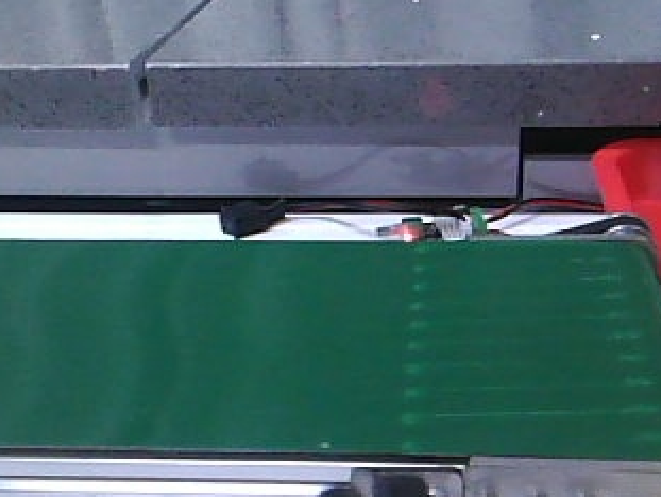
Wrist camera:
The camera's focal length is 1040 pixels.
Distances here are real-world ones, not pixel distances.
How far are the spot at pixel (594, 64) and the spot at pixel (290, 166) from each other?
191 mm
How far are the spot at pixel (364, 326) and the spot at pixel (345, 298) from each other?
24 mm
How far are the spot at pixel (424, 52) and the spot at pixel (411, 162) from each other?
67 mm
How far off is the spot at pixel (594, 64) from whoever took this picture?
579 mm
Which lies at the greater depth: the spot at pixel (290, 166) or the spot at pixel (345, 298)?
the spot at pixel (290, 166)
